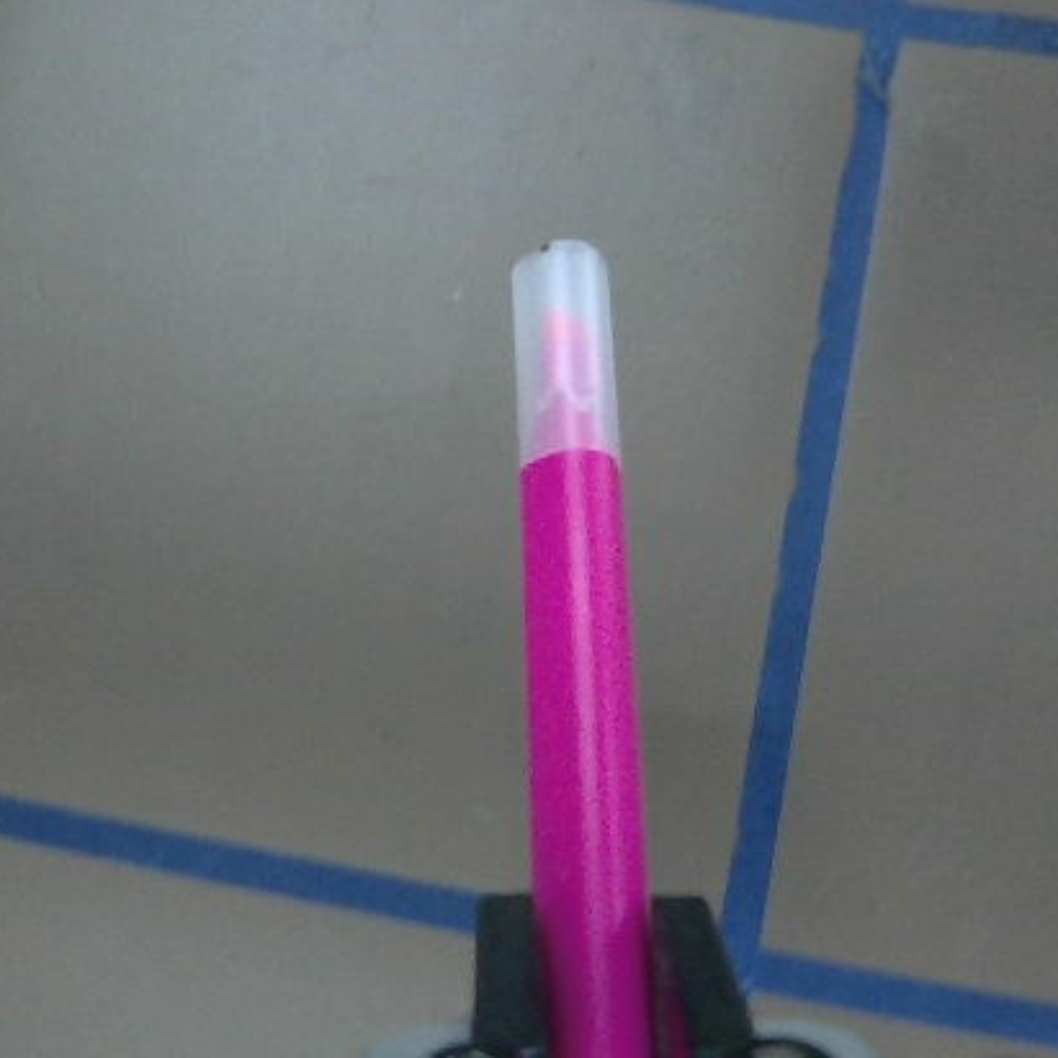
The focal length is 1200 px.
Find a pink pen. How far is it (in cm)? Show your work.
Position in the image: (583, 678)
Edge pixels: (528, 704), (633, 700)
Apparent size = sqrt((633 - 528)^2 + (704 - 700)^2) = 105 px
Actual size: about 1.4 cm
Depth = focal length * actual size / apparent size = 1200 * 1.4 / 105 = 16.0 cm
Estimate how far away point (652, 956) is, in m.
0.147
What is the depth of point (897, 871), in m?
0.284
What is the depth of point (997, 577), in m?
0.291
